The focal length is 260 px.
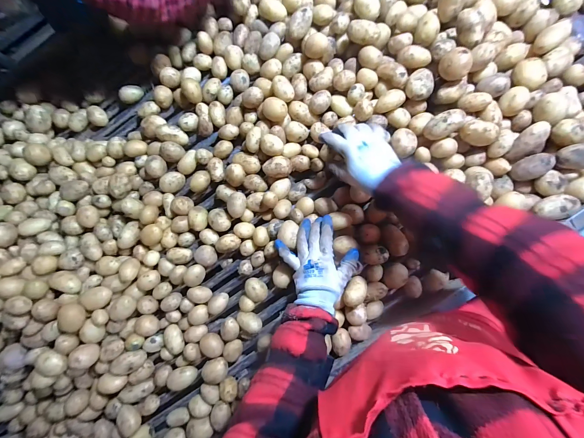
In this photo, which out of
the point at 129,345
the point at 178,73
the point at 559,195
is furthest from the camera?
the point at 178,73

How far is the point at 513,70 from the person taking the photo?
0.49 meters

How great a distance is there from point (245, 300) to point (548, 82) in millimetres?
721

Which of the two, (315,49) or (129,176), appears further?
(129,176)

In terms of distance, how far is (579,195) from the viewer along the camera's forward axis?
45.3 cm

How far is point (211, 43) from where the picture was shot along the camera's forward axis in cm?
58.0

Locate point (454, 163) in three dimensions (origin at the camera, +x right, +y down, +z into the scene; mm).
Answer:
(318, -108, 506)

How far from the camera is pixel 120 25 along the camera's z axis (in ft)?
1.99

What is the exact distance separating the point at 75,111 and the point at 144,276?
1.442 ft

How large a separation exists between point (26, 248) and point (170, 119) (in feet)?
1.34

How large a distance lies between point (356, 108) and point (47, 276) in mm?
708

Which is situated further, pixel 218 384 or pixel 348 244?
pixel 218 384

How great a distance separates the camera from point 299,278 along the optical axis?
49.1 centimetres

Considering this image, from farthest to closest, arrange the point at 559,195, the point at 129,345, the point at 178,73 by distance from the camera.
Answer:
the point at 178,73, the point at 129,345, the point at 559,195

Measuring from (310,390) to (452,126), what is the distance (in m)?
0.50

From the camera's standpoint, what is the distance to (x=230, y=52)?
568 mm

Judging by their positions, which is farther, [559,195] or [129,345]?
[129,345]

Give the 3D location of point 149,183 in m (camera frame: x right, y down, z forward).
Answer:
(-0.329, -0.082, 0.599)

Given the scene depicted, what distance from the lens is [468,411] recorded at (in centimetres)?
19.7

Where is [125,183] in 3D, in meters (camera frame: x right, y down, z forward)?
(-0.368, -0.078, 0.572)

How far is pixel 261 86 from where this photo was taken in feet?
1.84

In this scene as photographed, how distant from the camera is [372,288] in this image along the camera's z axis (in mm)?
509

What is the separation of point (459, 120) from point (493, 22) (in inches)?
7.70
